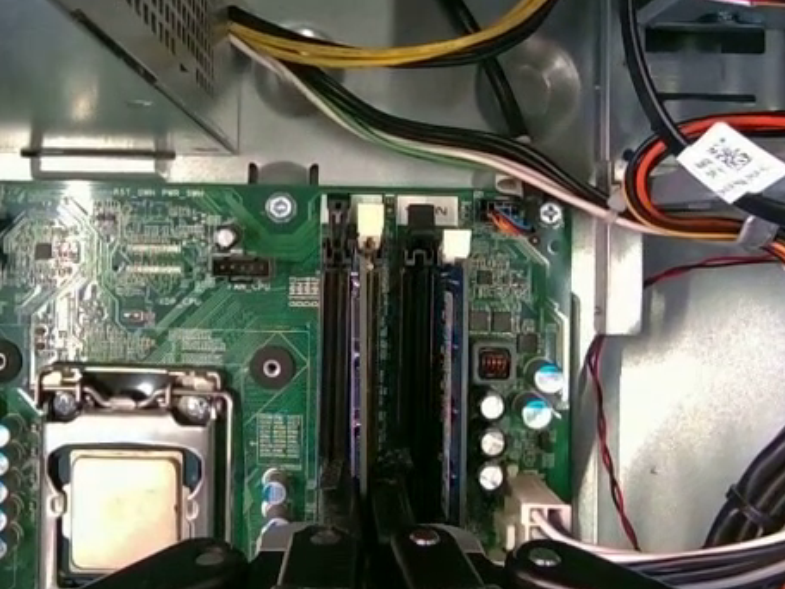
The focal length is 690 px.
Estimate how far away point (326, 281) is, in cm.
18.0
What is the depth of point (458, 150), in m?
0.183
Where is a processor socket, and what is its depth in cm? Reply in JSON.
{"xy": [123, 515], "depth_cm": 17.8}
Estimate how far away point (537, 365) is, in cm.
17.7
